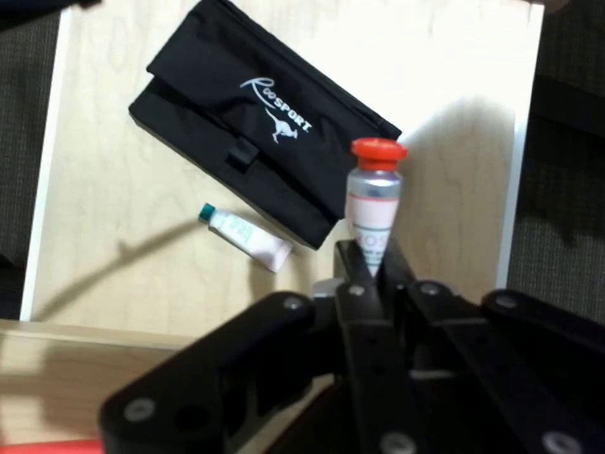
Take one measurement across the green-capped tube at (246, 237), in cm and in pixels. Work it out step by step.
True size ≈ 7.0 cm
Opposite edges: (199, 212), (285, 258)
Size in the image = √((285 - 199)² + (258 - 212)²) = 98 px
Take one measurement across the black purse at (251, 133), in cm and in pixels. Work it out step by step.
True size ≈ 10.6 cm
Opposite edges: (216, 180), (305, 61)
Size in the image = √((305 - 216)² + (180 - 61)²) = 149 px
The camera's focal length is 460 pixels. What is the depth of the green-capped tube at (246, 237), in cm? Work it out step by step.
Depth = focal length × true size / size in the image = 460 × 7.0 / 98 = 32.9 cm
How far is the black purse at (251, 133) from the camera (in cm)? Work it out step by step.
Depth = focal length × true size / size in the image = 460 × 10.6 / 149 = 32.7 cm
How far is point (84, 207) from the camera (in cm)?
33.6
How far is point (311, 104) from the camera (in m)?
0.319
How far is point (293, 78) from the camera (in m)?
0.320
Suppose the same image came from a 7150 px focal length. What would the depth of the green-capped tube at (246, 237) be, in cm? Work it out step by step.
Depth = focal length × true size / size in the image = 7150 × 7.0 / 98 = 510.7 cm
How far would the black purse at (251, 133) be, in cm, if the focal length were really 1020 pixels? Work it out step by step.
Depth = focal length × true size / size in the image = 1020 × 10.6 / 149 = 72.6 cm
